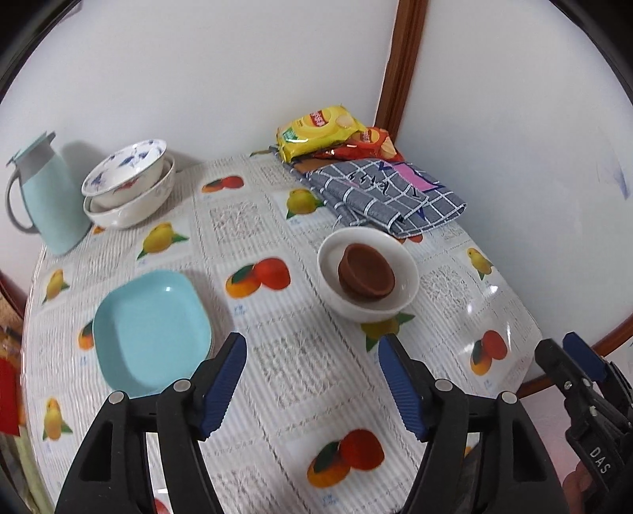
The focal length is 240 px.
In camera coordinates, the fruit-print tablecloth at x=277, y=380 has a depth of 23.7 centimetres.
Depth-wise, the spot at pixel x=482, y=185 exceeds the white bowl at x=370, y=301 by 17.5 centimetres.
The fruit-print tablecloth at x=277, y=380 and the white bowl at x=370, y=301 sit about 13.4 centimetres from each other.
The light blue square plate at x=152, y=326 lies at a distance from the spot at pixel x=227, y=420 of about 13.8 centimetres.
